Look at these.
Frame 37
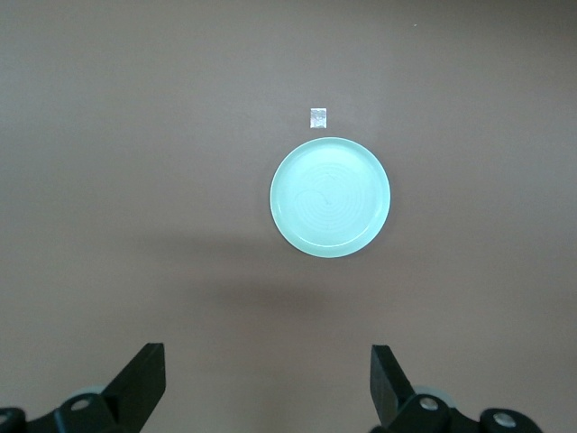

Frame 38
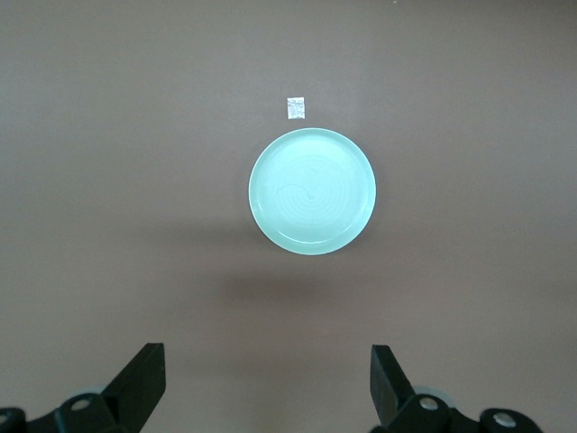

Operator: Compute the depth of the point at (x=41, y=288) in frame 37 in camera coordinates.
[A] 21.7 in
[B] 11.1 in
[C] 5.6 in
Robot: A
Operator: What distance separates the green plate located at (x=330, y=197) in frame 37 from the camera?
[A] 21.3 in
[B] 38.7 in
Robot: A
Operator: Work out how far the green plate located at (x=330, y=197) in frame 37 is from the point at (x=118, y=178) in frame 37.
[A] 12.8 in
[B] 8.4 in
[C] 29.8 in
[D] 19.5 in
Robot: A
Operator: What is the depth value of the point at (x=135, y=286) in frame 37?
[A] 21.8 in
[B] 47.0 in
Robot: A
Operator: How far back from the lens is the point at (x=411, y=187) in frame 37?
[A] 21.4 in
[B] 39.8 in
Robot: A
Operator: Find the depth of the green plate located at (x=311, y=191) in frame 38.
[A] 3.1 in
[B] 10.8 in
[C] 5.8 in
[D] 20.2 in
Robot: D
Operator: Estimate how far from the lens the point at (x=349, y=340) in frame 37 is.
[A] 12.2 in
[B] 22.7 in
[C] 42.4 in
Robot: B
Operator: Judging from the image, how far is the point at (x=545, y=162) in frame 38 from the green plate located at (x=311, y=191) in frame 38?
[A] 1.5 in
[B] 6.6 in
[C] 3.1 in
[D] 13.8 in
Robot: D
